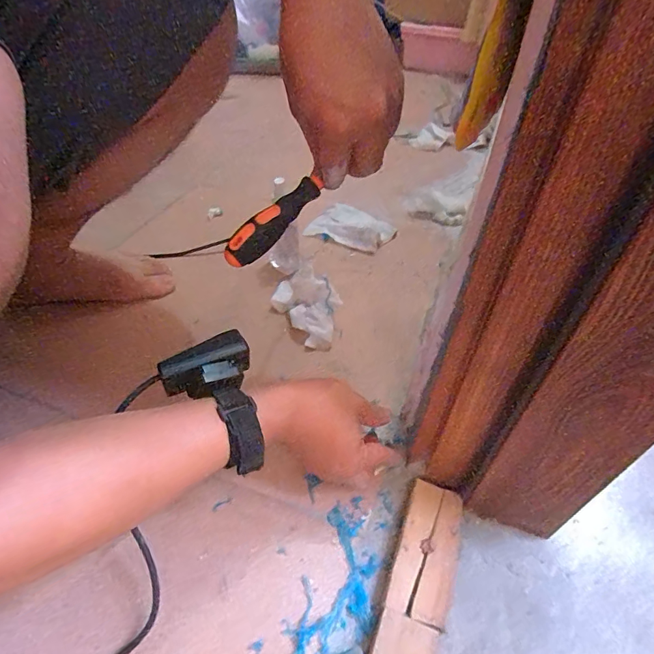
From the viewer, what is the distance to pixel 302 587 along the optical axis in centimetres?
34.7

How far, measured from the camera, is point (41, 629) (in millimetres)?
322

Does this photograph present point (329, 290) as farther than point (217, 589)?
Yes

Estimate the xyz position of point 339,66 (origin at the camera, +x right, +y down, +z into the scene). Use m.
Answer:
(0.008, -0.168, 0.275)

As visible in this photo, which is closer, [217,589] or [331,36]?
[331,36]

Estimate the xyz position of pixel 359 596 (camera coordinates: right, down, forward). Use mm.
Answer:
(26, 218, 344)

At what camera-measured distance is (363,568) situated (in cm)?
35.9

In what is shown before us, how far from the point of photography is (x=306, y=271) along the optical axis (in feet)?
1.892

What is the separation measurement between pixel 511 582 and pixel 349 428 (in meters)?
0.191

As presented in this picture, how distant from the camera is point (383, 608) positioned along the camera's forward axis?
328 mm

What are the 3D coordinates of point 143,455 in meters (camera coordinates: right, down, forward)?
(-0.112, 0.079, 0.260)

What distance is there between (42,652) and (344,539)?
239mm

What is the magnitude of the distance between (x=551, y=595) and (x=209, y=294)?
51.0 cm

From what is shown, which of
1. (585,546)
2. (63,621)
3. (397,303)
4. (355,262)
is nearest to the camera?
(63,621)

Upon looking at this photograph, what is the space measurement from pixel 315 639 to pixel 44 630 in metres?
0.205

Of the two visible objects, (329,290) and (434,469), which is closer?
(434,469)

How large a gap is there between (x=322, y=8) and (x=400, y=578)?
0.417 meters

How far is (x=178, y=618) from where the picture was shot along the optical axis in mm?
329

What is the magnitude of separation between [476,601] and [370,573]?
0.288 feet

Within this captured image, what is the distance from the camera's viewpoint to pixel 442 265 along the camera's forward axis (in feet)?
2.134

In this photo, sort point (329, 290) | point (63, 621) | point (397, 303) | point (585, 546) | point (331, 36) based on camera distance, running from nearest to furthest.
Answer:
point (331, 36), point (63, 621), point (585, 546), point (329, 290), point (397, 303)

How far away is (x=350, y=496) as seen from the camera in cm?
39.6

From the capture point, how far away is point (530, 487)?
13.35 inches
